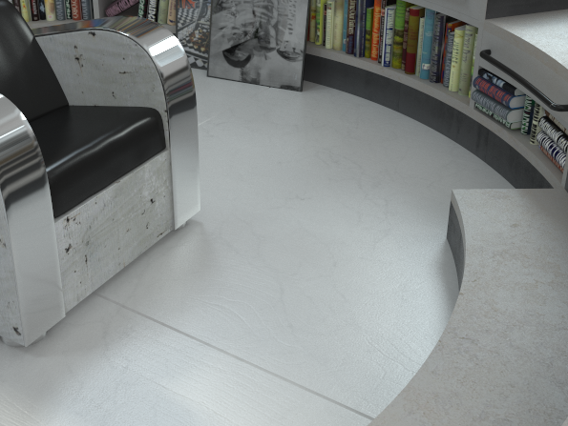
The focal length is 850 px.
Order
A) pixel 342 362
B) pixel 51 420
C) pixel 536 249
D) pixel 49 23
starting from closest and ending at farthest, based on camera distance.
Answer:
pixel 51 420 < pixel 342 362 < pixel 536 249 < pixel 49 23

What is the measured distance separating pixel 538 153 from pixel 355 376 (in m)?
1.17

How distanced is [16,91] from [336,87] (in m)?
1.72

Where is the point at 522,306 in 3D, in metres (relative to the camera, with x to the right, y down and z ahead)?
(0.58, 0.22, 2.10)

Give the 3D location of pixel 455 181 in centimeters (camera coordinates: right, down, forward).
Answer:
(61, -11, 306)

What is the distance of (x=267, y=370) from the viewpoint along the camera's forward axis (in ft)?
7.02

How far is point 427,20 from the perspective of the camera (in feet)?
11.0

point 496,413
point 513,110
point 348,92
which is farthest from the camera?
point 348,92

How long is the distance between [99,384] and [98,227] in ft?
1.45

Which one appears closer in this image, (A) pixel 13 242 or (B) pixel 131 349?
(A) pixel 13 242

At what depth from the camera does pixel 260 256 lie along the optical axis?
8.52 ft

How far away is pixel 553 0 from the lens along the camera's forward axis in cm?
312

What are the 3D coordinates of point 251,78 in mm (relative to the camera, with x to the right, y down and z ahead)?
(-150, -624, 3886)

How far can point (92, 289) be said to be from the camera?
234 cm

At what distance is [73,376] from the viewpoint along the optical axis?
2098 millimetres

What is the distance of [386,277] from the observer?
2510 millimetres

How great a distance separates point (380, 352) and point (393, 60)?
1705 mm

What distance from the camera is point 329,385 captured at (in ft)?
6.88

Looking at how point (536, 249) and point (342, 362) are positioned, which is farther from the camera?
point (536, 249)

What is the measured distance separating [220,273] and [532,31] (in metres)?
1.37

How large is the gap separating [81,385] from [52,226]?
397 millimetres

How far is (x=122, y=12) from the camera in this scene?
4302mm

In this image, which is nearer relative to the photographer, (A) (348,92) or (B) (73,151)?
(B) (73,151)
